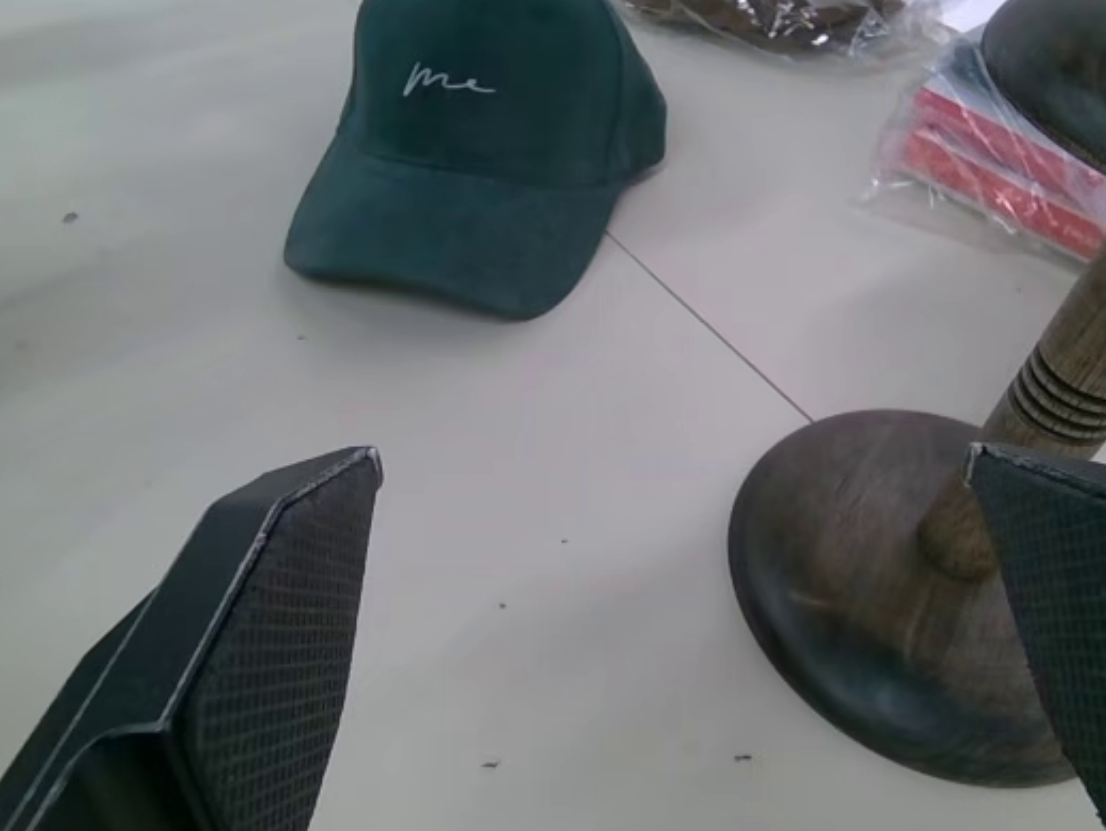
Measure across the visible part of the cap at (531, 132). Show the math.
True size ≈ 16.6 cm
Edge pixels: (354, 76), (645, 169)
Size in the image = √((645 - 354)² + (169 - 76)²) = 305 px
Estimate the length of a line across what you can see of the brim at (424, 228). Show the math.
True size ≈ 14.9 cm
Edge pixels: (296, 208), (591, 256)
Size in the image = √((591 - 296)² + (256 - 208)²) = 299 px
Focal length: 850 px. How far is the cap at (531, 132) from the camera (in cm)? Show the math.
Depth = focal length × true size / size in the image = 850 × 16.6 / 305 = 46.3 cm
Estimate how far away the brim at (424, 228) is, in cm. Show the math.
Depth = focal length × true size / size in the image = 850 × 14.9 / 299 = 42.4 cm
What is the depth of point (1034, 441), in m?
0.243
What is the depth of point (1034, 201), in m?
0.454
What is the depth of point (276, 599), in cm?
7.1
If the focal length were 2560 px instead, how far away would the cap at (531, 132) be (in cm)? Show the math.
Depth = focal length × true size / size in the image = 2560 × 16.6 / 305 = 139.3 cm
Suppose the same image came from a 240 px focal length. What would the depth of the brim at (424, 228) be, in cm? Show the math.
Depth = focal length × true size / size in the image = 240 × 14.9 / 299 = 12.0 cm
